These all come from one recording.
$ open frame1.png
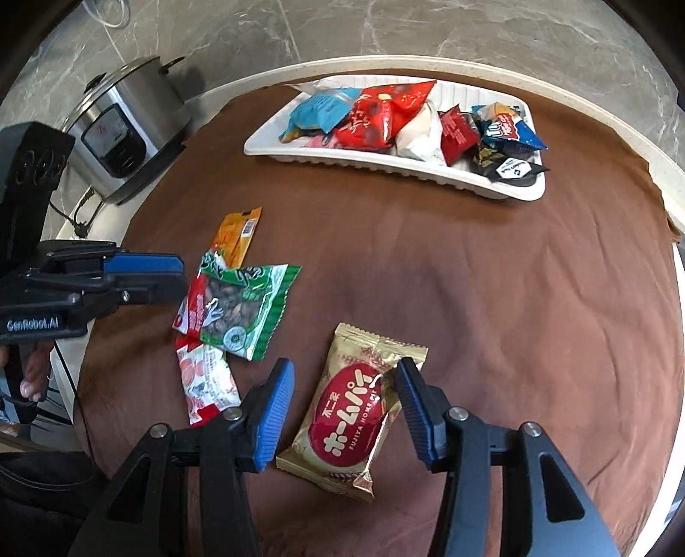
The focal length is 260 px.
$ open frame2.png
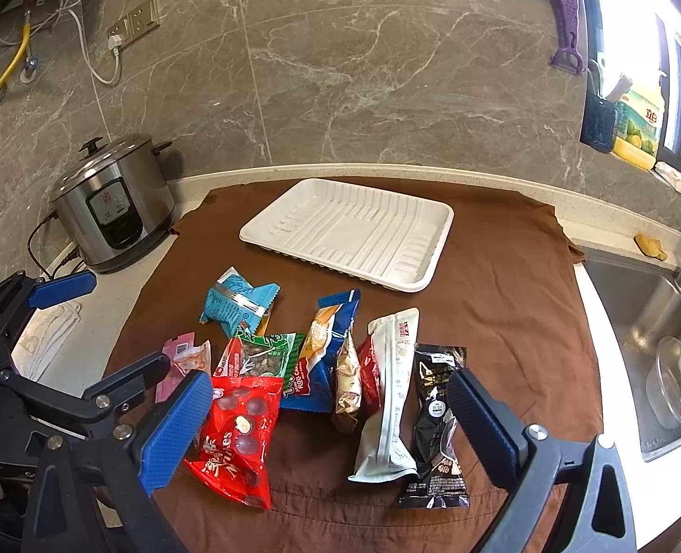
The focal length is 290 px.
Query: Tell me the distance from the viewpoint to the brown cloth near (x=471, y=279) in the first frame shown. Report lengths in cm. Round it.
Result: About 15 cm.
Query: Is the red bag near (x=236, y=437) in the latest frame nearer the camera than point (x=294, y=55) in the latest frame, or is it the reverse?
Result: The red bag near (x=236, y=437) in the latest frame is the nearer one.
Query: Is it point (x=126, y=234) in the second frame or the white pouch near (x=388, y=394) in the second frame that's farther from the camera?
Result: Point (x=126, y=234) in the second frame is further away.
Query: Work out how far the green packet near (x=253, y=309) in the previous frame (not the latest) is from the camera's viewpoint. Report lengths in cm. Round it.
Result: Roughly 15 cm from the viewpoint.
